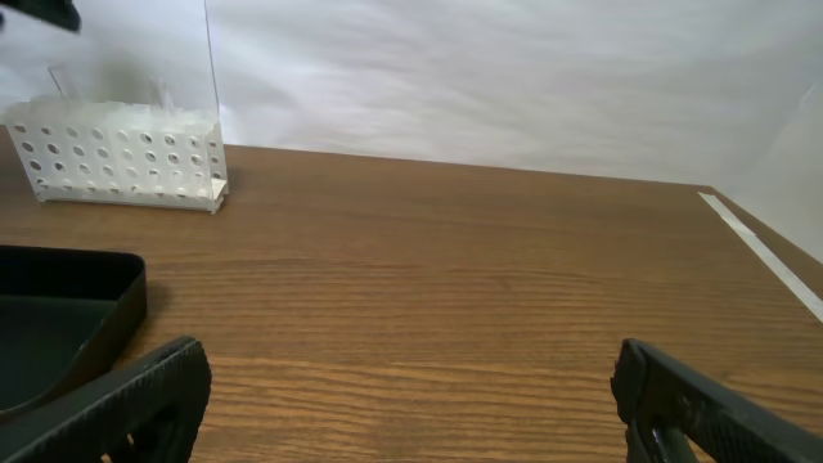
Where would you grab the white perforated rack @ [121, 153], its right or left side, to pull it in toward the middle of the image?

Right.

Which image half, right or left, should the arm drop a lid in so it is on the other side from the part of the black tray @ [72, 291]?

Right.

